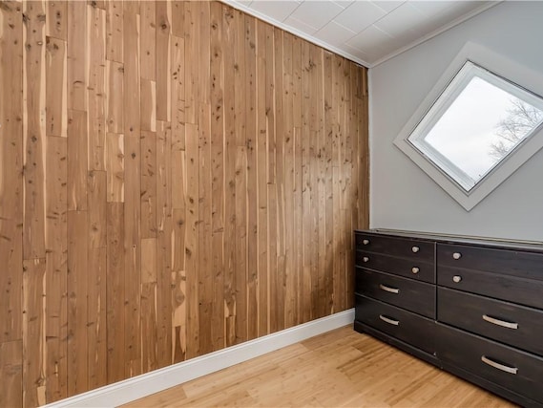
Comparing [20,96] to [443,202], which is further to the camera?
[443,202]

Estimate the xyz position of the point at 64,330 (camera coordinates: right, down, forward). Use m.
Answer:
(-1.13, 0.69, 1.49)

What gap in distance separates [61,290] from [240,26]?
2133 mm

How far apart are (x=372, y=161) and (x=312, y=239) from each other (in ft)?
3.74

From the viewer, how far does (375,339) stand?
227 cm

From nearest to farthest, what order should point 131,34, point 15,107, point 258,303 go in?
point 15,107 → point 131,34 → point 258,303

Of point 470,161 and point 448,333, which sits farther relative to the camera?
point 470,161

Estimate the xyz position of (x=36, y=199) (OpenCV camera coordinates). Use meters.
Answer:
(-1.24, -0.03, 1.44)

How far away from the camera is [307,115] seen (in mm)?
2380

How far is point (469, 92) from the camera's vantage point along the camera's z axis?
213 centimetres

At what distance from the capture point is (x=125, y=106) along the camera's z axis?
5.44 feet

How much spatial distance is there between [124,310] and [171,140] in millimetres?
1101

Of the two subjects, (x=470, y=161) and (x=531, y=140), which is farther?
(x=470, y=161)

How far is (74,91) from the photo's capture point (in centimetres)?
153

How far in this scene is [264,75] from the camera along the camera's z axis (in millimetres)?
2151

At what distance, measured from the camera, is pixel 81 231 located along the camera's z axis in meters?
1.54

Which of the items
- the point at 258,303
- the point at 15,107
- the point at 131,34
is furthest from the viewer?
the point at 258,303

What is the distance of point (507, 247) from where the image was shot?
1.52 m

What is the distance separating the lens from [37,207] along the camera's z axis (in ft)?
4.74

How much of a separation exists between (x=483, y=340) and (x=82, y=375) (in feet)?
7.94

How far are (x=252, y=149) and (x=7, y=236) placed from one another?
4.93 ft

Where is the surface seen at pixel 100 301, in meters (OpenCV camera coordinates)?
(-0.99, 0.57, 1.58)

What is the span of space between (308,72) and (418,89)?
104 cm
